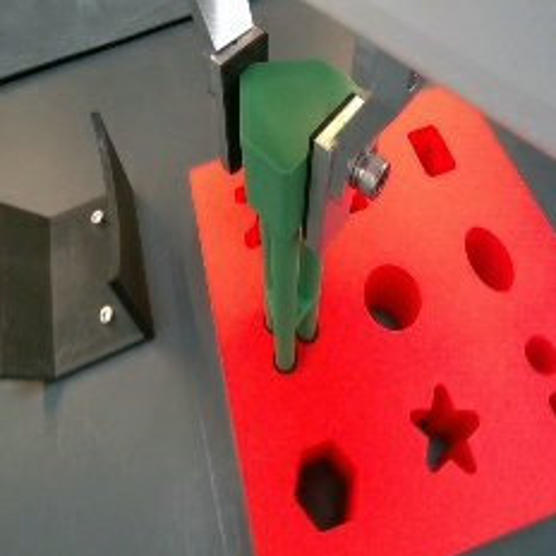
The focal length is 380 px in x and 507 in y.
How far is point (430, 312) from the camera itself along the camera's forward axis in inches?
9.27

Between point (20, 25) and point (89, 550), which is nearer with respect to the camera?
point (89, 550)

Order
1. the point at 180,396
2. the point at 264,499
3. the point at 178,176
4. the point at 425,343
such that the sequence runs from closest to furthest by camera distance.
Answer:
1. the point at 264,499
2. the point at 425,343
3. the point at 180,396
4. the point at 178,176

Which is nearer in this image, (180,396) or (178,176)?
(180,396)

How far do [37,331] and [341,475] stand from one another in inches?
9.27

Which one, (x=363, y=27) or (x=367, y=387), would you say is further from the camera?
(x=367, y=387)

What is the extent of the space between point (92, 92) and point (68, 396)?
253mm

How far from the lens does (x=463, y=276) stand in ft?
0.80

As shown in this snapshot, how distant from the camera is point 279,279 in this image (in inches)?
6.30

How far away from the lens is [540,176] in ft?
1.08

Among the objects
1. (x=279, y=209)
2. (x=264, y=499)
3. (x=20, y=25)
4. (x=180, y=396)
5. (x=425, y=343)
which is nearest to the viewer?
(x=279, y=209)

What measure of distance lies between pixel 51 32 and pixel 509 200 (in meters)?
0.47

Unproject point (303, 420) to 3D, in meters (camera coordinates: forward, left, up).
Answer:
(0.214, -0.014, -0.061)

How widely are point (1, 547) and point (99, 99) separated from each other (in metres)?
0.32

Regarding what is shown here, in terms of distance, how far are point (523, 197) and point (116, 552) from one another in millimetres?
326

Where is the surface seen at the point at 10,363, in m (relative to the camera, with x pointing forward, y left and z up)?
(0.253, 0.187, -0.045)

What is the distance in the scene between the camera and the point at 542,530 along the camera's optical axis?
23.5 cm

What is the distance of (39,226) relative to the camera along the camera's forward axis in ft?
1.03

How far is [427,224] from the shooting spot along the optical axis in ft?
0.85

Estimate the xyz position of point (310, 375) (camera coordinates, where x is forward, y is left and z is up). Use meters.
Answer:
(0.224, -0.019, -0.043)

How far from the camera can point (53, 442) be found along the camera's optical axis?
10.34 inches

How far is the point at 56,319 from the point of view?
0.950 ft
